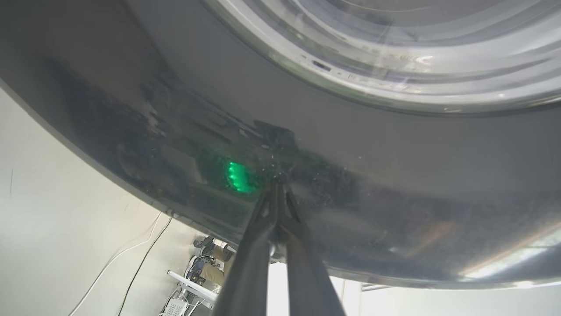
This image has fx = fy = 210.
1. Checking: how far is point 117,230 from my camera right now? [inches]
25.6
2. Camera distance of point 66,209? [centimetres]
44.1
